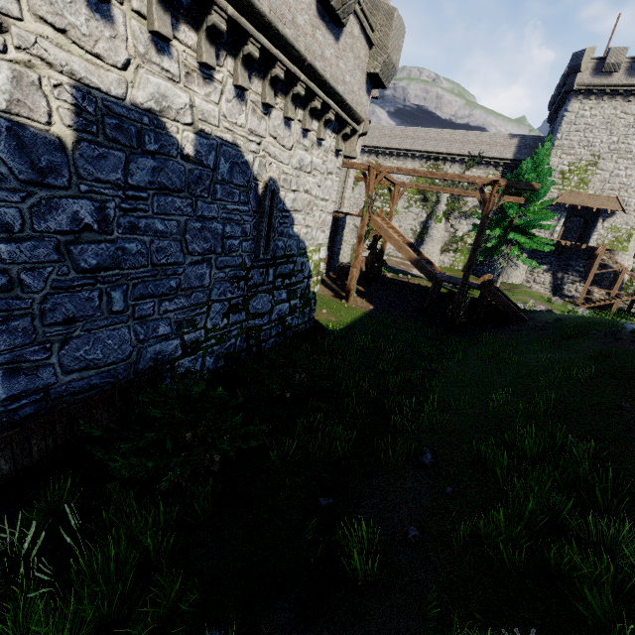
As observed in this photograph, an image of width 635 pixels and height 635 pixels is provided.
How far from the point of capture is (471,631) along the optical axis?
3771 millimetres

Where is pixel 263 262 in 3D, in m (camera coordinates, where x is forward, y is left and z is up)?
(9.71, 1.65, 1.68)

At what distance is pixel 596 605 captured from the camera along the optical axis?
376cm

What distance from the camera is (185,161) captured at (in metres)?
6.32

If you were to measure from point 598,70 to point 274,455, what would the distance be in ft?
146

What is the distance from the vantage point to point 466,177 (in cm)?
1557

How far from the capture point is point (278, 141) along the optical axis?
8664mm

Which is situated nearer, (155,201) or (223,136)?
(155,201)

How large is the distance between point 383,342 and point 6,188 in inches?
492

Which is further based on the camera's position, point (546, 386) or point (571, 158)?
point (571, 158)

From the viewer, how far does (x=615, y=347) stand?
10.4 metres

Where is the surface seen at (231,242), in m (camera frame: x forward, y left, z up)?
(8.20, 2.22, 1.94)

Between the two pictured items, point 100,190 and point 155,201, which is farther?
point 155,201

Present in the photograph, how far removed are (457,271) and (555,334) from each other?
95.1 ft

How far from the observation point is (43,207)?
453cm

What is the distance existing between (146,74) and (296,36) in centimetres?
404

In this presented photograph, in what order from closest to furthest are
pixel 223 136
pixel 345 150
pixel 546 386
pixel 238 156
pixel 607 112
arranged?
pixel 223 136
pixel 238 156
pixel 546 386
pixel 345 150
pixel 607 112

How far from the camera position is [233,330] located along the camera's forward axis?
30.8 ft

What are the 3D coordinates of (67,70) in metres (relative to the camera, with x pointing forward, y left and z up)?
(4.33, 3.40, 3.36)

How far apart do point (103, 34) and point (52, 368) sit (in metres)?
5.14

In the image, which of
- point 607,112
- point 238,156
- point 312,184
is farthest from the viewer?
point 607,112

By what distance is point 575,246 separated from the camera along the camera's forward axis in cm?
3394

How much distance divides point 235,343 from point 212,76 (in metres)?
6.53
